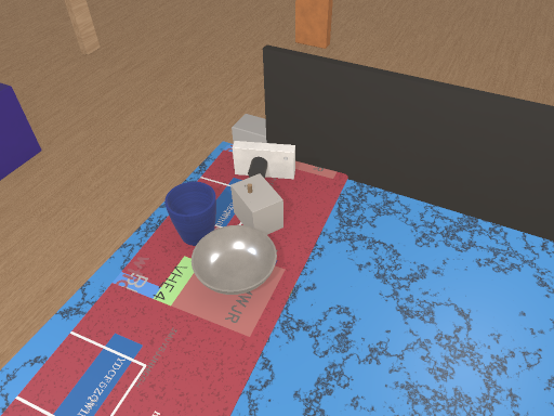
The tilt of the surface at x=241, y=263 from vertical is 90 degrees.
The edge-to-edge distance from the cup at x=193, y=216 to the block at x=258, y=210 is 4 cm.
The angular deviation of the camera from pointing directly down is 45 degrees.
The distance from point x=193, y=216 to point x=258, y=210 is 10 cm.
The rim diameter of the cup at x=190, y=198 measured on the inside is 7 cm.
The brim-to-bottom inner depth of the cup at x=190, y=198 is 8 cm.
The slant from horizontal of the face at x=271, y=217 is 90 degrees.
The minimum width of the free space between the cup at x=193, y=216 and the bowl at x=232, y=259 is 1 cm.
